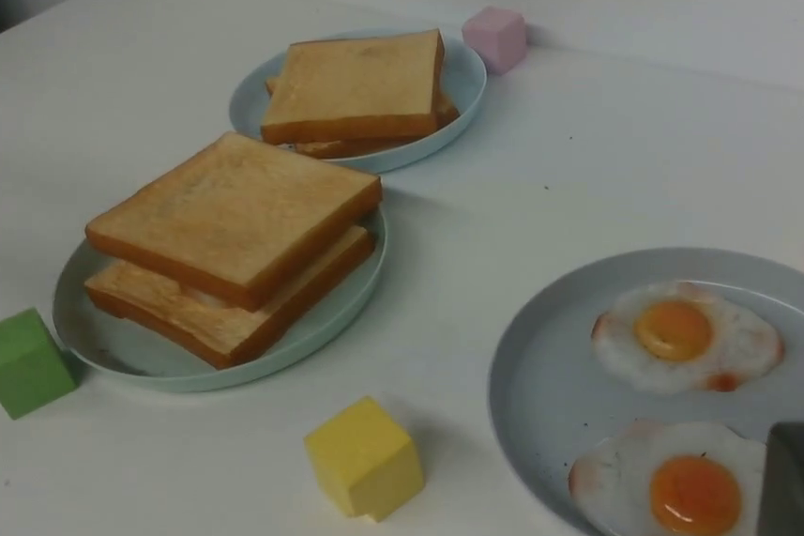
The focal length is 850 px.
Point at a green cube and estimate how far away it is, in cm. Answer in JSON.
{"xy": [19, 359], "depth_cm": 42.1}
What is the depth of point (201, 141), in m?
0.619
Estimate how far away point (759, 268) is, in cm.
43.5
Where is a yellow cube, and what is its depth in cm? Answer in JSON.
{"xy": [360, 449], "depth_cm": 35.7}
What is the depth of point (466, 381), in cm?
42.4
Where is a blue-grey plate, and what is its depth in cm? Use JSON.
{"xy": [464, 75], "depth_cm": 63.0}
